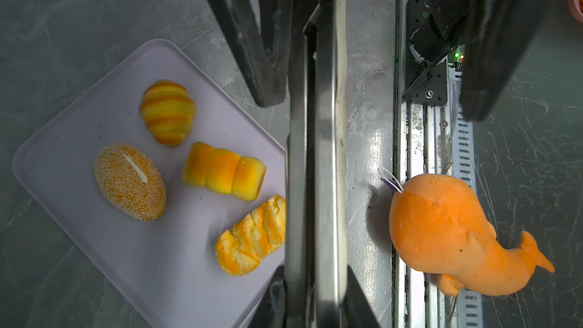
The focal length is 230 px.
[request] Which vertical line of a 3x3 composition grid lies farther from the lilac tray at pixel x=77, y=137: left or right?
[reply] right
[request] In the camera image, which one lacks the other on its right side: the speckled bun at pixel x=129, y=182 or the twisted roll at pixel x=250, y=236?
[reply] the twisted roll
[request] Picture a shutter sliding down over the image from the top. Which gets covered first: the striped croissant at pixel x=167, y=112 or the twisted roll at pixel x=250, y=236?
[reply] the striped croissant
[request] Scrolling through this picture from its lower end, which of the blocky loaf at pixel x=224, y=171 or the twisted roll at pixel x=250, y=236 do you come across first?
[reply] the twisted roll
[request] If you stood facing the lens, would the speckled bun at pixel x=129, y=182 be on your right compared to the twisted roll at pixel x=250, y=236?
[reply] yes
